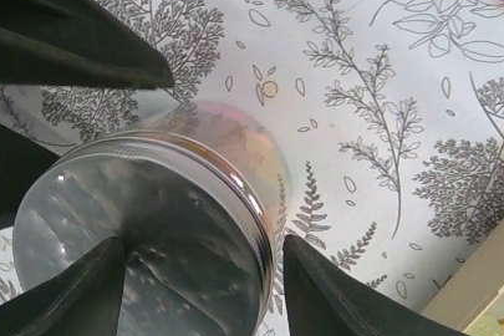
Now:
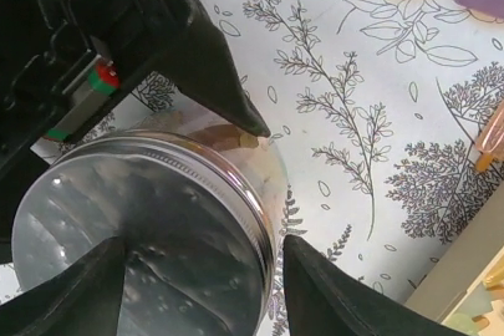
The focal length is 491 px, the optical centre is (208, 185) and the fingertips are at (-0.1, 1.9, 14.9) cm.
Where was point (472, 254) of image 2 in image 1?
[500, 256]
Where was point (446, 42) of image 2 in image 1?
[482, 37]
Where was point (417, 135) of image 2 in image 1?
[448, 131]
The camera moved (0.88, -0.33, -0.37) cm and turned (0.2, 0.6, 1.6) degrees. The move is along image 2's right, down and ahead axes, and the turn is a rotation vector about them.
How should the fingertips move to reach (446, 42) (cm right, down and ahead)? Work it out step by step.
Match in image 1: (482, 37)
Lens distortion: small
Without the rotation = (482, 37) rotated by (-0.2, -0.6, -1.6) degrees = (471, 32)
Parallax in x = 471 - 446 = 25 px
Pixels from centre = 471 - 208 = 263 px
Depth = (focal length * move right - pixels from centre * move ahead) / parallax = (491 * 0.88 - 263 * (-0.37)) / 25 = (432.08 - (-97.31)) / 25 = 529.39 / 25 = 21.2 cm
Right of the camera = (x - centre x) * depth / focal length = (446 - 208) * 21.2 / 491 = 10.3 cm
Down from the camera = (y - centre y) * depth / focal length = (42 - 185) * 21.2 / 491 = -6.2 cm
Offset = (right, down, depth) - fingertips = (10.3, -6.2, 21.2) - (-0.1, 1.9, 14.9) = (10.4, -8.1, 6.3) cm
Between the fingers? no
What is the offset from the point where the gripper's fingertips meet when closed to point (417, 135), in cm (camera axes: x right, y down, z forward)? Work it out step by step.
Match in image 1: (448, 131)
Lens distortion: small
Without the rotation = (448, 131) rotated by (-0.2, -0.6, -1.6) degrees = (440, 126)
Parallax in x = 440 - 417 = 23 px
Pixels from centre = 440 - 208 = 232 px
Depth = (focal length * move right - pixels from centre * move ahead) / parallax = (491 * 0.88 - 232 * (-0.37)) / 23 = (432.08 - (-85.84)) / 23 = 517.92 / 23 = 22.5 cm
Right of the camera ~ 9.7 cm
Down from the camera ~ -2.4 cm
Offset = (right, down, depth) - fingertips = (9.7, -2.4, 22.5) - (-0.1, 1.9, 14.9) = (9.8, -4.3, 7.6) cm
Between the fingers? no
